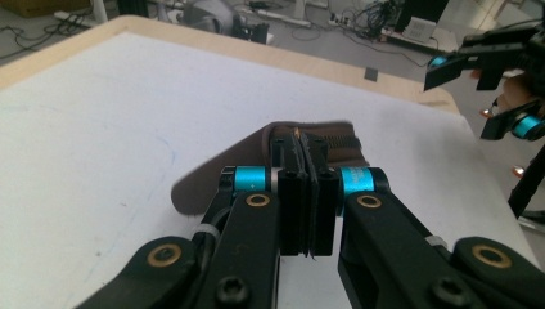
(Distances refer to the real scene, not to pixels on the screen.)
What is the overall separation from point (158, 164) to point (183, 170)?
2.2 centimetres

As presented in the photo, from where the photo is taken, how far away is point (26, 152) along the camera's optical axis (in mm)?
223

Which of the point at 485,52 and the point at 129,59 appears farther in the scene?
the point at 129,59

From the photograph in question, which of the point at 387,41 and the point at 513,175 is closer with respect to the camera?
the point at 513,175

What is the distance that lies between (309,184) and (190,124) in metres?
0.216

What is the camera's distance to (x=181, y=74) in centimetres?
34.6

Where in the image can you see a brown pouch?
(198, 189)

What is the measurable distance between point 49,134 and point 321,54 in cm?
194.9

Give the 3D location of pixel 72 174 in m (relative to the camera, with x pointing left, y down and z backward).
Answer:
(0.155, 0.015, -0.214)

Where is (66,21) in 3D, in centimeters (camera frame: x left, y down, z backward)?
(135.5, -87.4, -181.6)

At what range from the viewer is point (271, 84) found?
35.9 cm

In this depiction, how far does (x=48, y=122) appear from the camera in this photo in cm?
25.1

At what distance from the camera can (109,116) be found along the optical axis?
270 millimetres

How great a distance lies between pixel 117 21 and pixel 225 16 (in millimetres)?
1328

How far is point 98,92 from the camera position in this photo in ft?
0.969

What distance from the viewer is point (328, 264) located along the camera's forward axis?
0.627ft

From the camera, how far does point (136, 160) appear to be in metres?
0.234

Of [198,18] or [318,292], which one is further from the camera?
[198,18]
